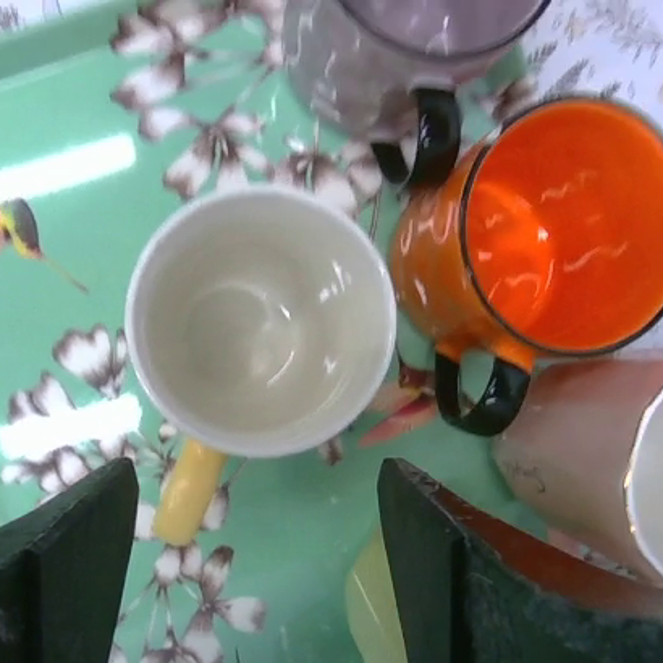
Suppose the picture is rotated 180 degrees. Which side of the gripper would the mug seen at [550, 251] then be on, left or right? left
A lid slides in horizontally and hides the black handle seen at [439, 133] only after hiding the mug. From which side of the image does it enter: right or left? right
Taking the top-left corner as the origin, which would have the minimum y pixel coordinate, the black handle or the mug? the black handle
Viewed upside down, would the mug look higher in the photo than the black handle? yes
Which direction, left or right, would you tug the black handle to get it nearer the middle of the image? left
